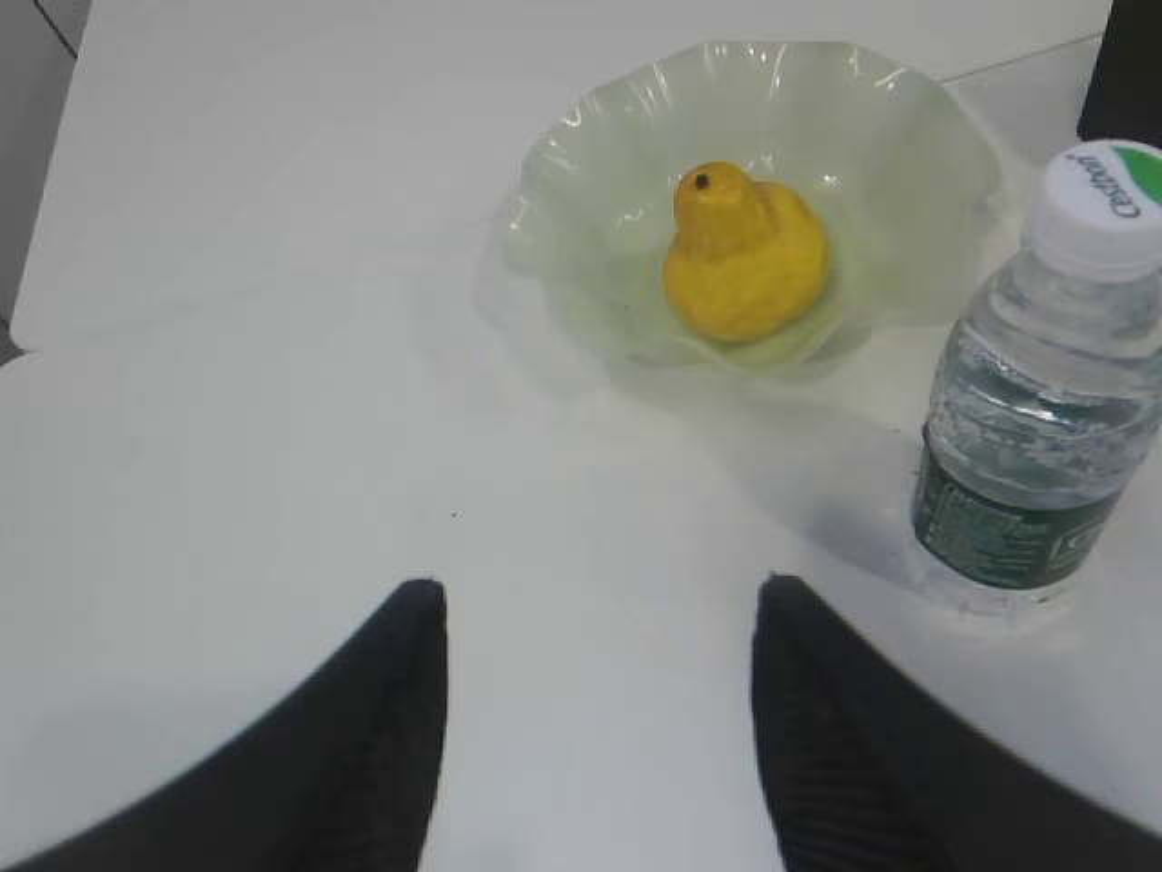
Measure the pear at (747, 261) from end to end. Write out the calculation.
Real size ≈ 7.0 cm
Endpoints: (733, 343), (761, 182)
Size in pixels = √((761 - 733)² + (343 - 182)²) = 163 px
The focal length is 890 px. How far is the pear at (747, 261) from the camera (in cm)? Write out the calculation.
Depth = focal length × real size / size in pixels = 890 × 7.0 / 163 = 38.2 cm
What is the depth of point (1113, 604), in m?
0.320
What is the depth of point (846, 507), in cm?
36.2
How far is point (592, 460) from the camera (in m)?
0.400
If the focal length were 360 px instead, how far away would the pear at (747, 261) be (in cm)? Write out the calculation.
Depth = focal length × real size / size in pixels = 360 × 7.0 / 163 = 15.5 cm
